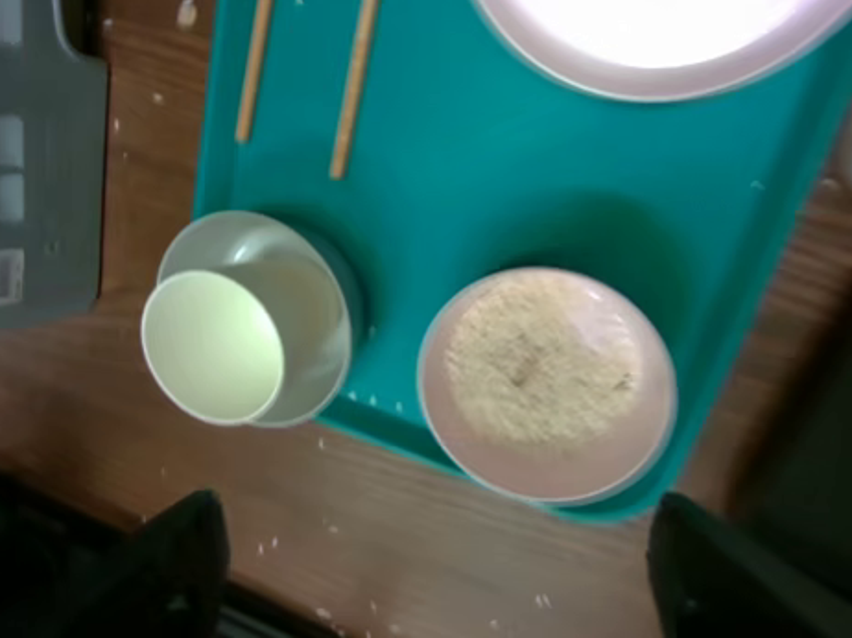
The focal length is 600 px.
The large white plate near (644, 37) sits 249 millimetres from the gripper's fingertips.
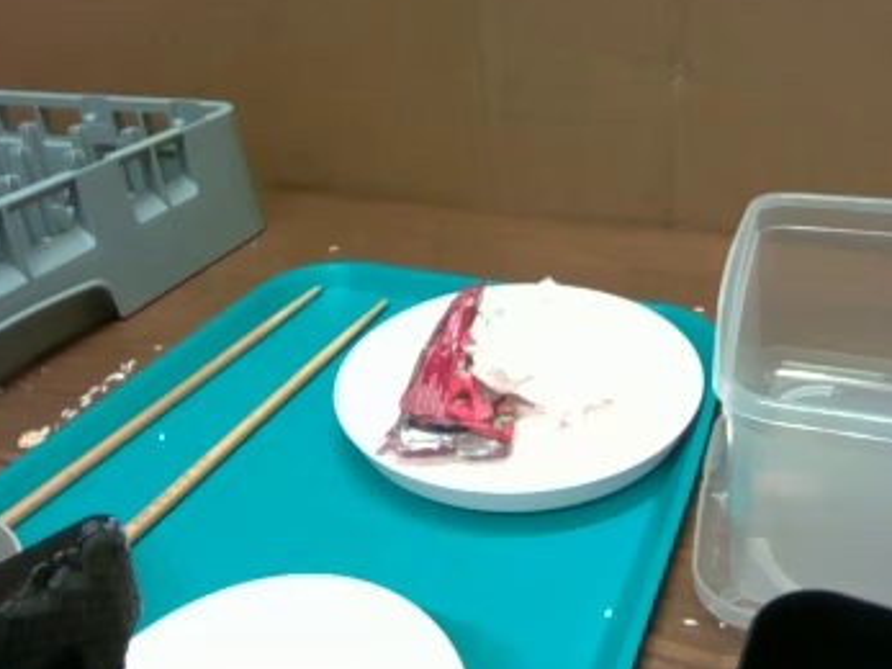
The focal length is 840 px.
The large white plate near (566, 467) sits 290 millimetres from the gripper's fingertips.
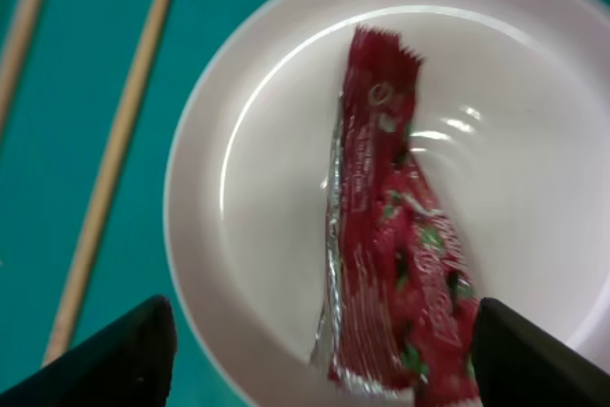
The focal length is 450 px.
The large white plate near (555, 140) sits 116 millimetres from the gripper's fingertips.
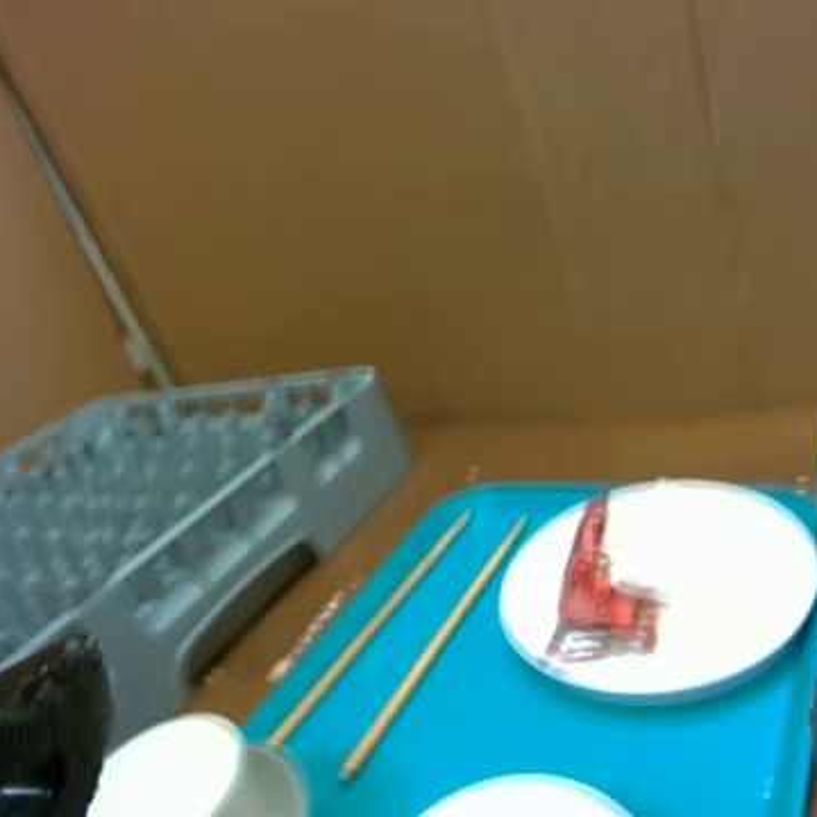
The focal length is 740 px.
The large white plate near (709, 543) sits 407 millimetres from the gripper's fingertips.
